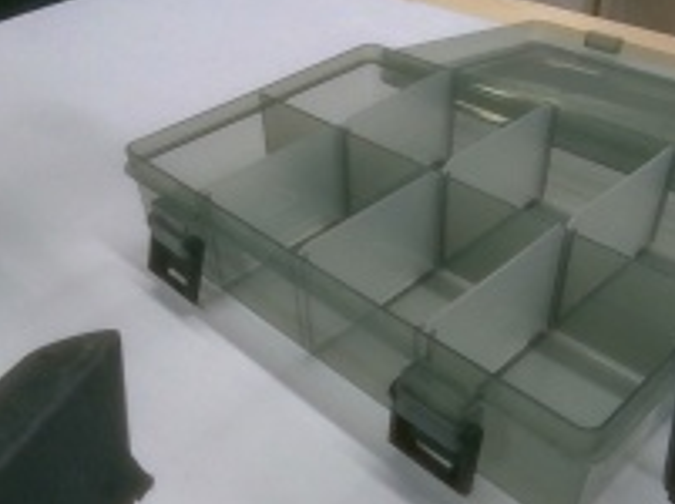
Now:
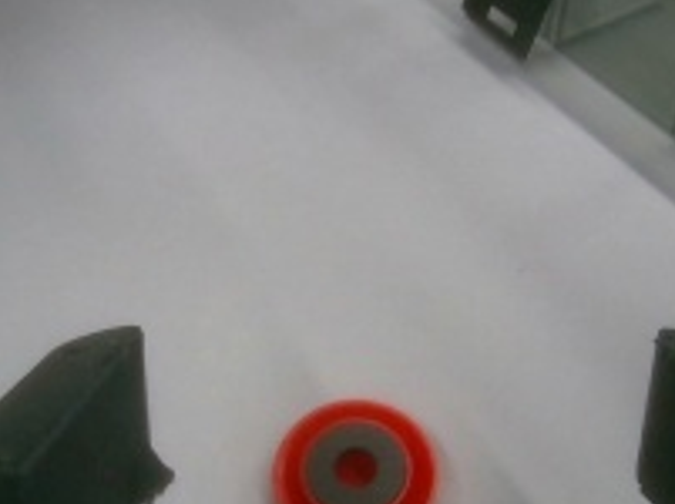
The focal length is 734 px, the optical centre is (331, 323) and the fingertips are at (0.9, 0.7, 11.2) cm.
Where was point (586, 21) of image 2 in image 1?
[242, 268]
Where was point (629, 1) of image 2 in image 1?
[248, 262]
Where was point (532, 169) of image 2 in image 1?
[202, 391]
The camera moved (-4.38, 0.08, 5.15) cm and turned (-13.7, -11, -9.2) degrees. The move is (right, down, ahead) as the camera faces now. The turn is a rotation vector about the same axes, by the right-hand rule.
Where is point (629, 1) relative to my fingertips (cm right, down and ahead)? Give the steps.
Match in image 1: (248, 262)
Lens distortion: small
With the camera's turn undone = (248, 262) rotated by (13.7, 11, 9.2) degrees = (415, 77)
Parallax in x = 415 - 629 = -214 px
Pixels from centre = 415 - 331 = 84 px
Depth = (focal length * move right - pixels from centre * move ahead) / parallax = (734 * (-4.38) - 84 * 5.15) / (-214) = (-3214.92 - 432.6) / (-214) = -3647.52 / (-214) = 17.0 cm
Right of the camera = (x - centre x) * depth / focal length = (629 - 331) * 17.0 / 734 = 6.9 cm
Down from the camera = (y - centre y) * depth / focal length = (1 - 323) * 17.0 / 734 = -7.5 cm
Offset = (right, down, depth) - fingertips = (6.9, -7.5, 17.0) - (0.9, 0.7, 11.2) = (6.0, -8.2, 5.8) cm
Between the fingers? no
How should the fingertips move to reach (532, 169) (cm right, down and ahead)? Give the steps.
Match in image 1: (202, 391)
Lens distortion: small
With the camera's turn undone = (202, 391) rotated by (13.7, 11, 9.2) degrees = (349, 205)
Parallax in x = 349 - 532 = -183 px
Pixels from centre = 349 - 331 = 18 px
Depth = (focal length * move right - pixels from centre * move ahead) / parallax = (734 * (-4.38) - 18 * 5.15) / (-183) = (-3214.92 - 92.7) / (-183) = -3307.62 / (-183) = 18.1 cm
Right of the camera = (x - centre x) * depth / focal length = (532 - 331) * 18.1 / 734 = 5.0 cm
Down from the camera = (y - centre y) * depth / focal length = (169 - 323) * 18.1 / 734 = -3.8 cm
Offset = (right, down, depth) - fingertips = (5.0, -3.8, 18.1) - (0.9, 0.7, 11.2) = (4.1, -4.5, 6.9) cm
Between the fingers? no
